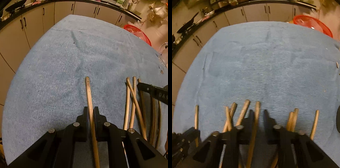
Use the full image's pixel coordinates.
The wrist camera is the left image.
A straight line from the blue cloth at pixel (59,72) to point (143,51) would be thirty-four centimetres long.
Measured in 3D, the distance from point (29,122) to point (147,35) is one hundred twenty-three centimetres.
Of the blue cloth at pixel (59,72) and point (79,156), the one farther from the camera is the blue cloth at pixel (59,72).
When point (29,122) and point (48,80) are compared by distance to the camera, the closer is point (29,122).
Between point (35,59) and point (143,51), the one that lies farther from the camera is point (143,51).
